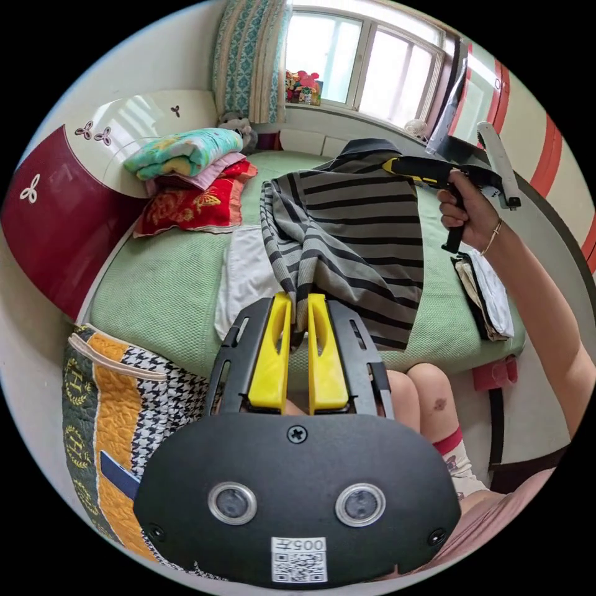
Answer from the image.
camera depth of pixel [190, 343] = 40.3 centimetres
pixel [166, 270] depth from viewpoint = 49.9 centimetres
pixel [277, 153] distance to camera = 131.0 centimetres
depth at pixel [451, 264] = 72.1 centimetres
